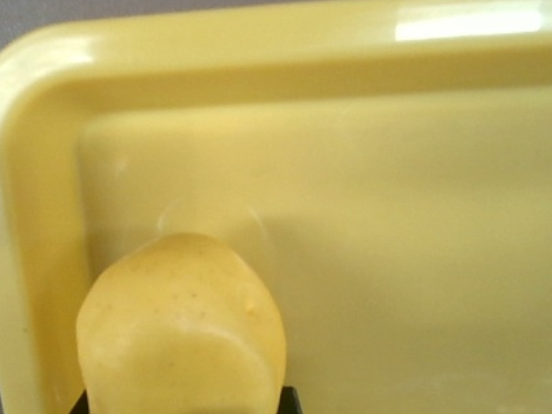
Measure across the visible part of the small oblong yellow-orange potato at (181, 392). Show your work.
True size ≈ 5.0 cm
Endpoints: (88, 408), (284, 376)
Size in pixels = √((284 - 88)² + (408 - 376)²) = 199 px
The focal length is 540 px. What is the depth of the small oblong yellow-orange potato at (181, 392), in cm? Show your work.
Depth = focal length × true size / size in pixels = 540 × 5.0 / 199 = 13.6 cm
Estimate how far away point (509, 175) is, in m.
0.178
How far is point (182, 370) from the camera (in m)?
0.126
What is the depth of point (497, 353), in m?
0.192
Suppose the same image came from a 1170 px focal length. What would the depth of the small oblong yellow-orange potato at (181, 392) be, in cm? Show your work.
Depth = focal length × true size / size in pixels = 1170 × 5.0 / 199 = 29.4 cm
